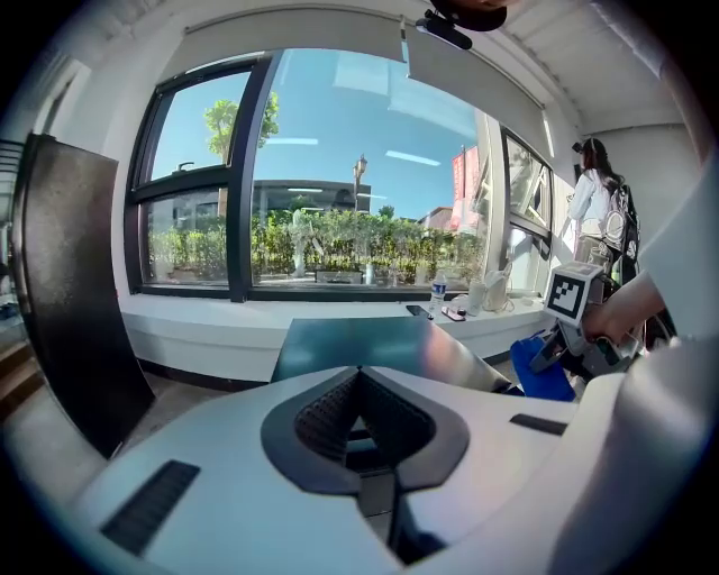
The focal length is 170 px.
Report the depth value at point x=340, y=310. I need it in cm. roughly 80.7 cm
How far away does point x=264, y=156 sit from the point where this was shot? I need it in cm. roughly 73.5 cm
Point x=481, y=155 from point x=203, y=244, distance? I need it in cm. roughly 203.3 cm
